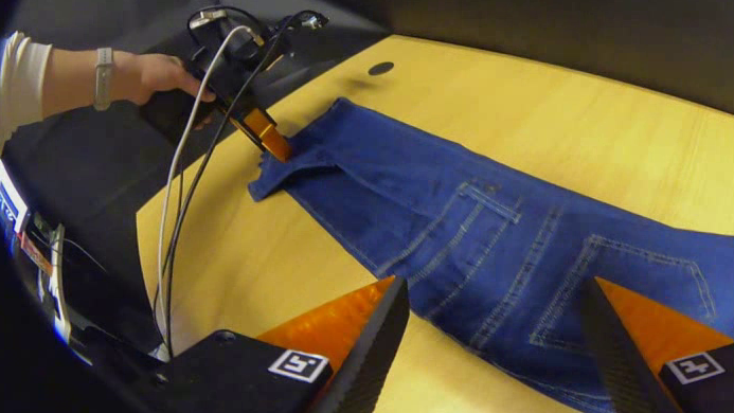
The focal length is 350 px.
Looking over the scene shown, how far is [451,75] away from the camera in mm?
523

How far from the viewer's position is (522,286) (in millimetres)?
255

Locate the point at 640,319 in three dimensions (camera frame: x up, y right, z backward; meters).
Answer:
(-0.052, 0.088, -0.085)

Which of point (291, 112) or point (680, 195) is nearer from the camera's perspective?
point (680, 195)

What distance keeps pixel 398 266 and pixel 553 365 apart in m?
0.174

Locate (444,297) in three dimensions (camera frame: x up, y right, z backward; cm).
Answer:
(-9.2, 6.2, -28.6)

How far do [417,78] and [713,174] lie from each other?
49.7cm

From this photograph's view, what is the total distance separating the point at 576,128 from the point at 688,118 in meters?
0.162

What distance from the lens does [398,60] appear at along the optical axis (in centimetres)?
62.6

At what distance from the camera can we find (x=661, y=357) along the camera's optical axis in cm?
6.3

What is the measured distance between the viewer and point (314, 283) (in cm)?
36.2

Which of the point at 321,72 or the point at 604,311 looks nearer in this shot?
the point at 604,311

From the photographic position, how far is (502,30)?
432 mm

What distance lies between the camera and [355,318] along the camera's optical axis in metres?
0.120

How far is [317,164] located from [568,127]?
342 millimetres

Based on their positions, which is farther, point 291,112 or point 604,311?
point 291,112

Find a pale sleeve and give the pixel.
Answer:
(21,79)

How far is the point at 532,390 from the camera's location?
8.09 inches
